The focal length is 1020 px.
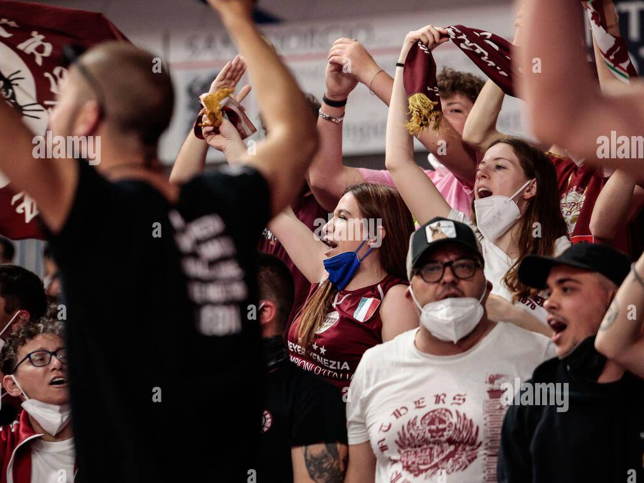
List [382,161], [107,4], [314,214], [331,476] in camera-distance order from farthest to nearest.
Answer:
[107,4], [382,161], [314,214], [331,476]

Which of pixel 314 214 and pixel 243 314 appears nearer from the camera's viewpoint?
pixel 243 314

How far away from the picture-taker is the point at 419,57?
4.05 meters

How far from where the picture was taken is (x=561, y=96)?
154cm

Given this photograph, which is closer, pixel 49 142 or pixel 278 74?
pixel 278 74

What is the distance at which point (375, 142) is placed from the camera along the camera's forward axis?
818 centimetres

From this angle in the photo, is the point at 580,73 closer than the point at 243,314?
Yes

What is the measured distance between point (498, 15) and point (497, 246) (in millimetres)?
4587

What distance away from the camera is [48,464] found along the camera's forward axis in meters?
3.66

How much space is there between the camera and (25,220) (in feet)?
15.4

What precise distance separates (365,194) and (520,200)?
0.62 m

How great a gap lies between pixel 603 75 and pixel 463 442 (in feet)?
5.18

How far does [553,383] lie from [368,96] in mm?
5584

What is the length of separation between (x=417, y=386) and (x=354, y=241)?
2.87ft

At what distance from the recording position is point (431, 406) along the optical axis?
3.19 meters

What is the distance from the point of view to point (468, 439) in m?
3.13

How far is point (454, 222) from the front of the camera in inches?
132

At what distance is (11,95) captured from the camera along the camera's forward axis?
484 cm

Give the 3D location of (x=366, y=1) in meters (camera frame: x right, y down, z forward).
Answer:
(0.38, -2.03, 8.64)

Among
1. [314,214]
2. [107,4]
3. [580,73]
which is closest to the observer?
[580,73]

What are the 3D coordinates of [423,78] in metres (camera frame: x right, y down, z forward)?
(0.40, -0.65, 4.03)

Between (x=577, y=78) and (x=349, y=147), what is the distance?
22.0ft

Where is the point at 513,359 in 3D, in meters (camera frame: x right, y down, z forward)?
(0.61, 0.38, 3.24)
